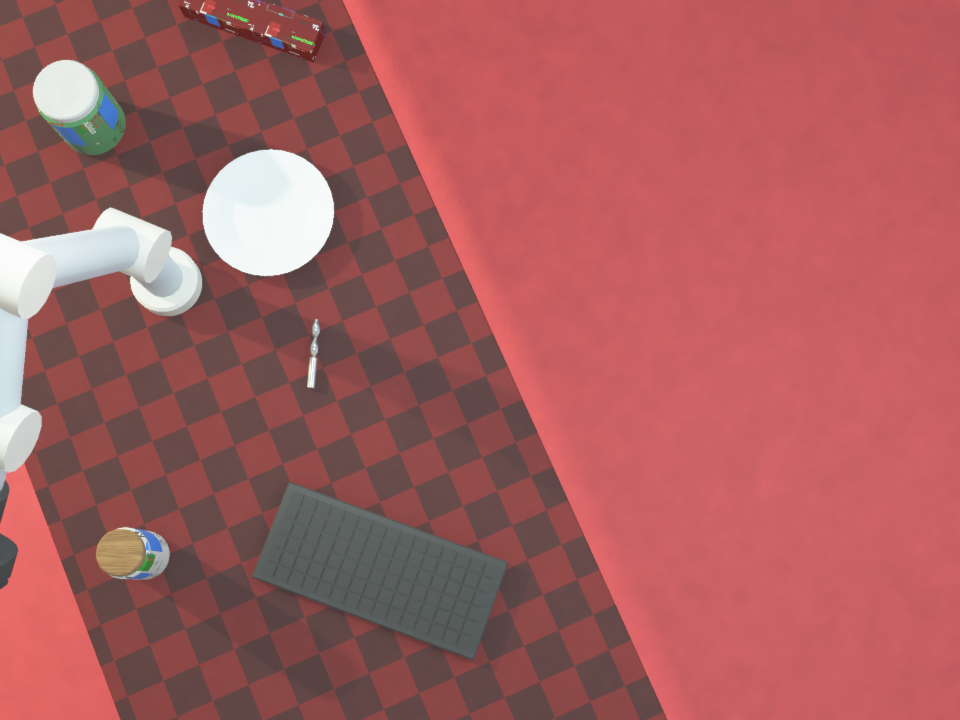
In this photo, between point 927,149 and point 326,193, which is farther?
point 927,149

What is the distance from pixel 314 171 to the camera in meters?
1.674

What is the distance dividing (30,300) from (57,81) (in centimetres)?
50.5

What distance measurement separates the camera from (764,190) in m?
2.466

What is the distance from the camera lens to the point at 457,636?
1.565 metres

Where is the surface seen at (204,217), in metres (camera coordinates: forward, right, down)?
(1.661, -0.368, -0.190)

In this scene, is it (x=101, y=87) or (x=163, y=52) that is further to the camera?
(x=163, y=52)

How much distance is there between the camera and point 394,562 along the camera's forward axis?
5.188ft

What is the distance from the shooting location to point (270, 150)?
167.8cm

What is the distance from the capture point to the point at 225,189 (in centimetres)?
167.5

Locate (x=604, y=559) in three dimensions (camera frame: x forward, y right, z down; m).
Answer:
(2.334, 0.234, 0.375)

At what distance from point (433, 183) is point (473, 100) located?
0.628 ft

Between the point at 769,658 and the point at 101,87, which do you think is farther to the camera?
the point at 769,658

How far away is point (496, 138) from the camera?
8.152 feet

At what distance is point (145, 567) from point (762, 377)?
1.325 metres

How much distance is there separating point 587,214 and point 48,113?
1.165 metres

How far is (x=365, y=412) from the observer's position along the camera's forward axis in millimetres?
1633
